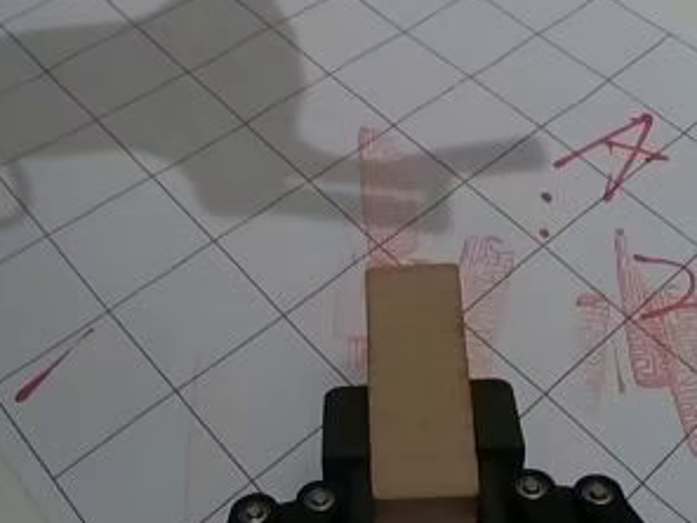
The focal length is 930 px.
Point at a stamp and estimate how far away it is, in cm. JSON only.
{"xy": [417, 392], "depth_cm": 16.3}
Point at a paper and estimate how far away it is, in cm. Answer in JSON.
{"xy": [116, 85], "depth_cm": 24.9}
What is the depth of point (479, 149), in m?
0.23
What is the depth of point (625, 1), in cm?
26.4
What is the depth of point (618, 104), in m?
0.24
